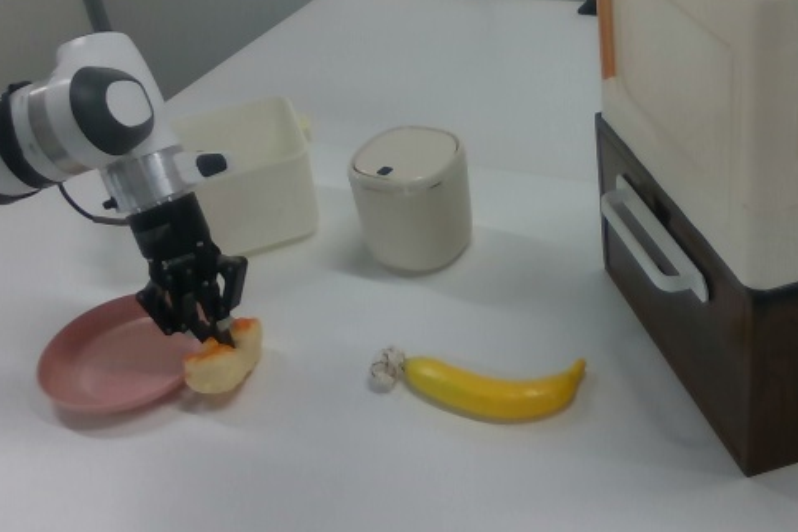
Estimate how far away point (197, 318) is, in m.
1.093
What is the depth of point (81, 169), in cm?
95.7
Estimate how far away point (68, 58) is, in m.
0.980
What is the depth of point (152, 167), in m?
1.024
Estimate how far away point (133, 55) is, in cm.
103.0
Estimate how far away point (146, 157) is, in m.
1.021
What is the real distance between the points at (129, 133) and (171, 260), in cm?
16.9
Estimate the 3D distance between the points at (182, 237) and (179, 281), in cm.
5.9
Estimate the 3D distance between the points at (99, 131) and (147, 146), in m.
0.095
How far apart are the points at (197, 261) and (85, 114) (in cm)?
21.1
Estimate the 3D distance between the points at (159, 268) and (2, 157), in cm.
20.7
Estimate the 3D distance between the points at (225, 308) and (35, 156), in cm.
25.1
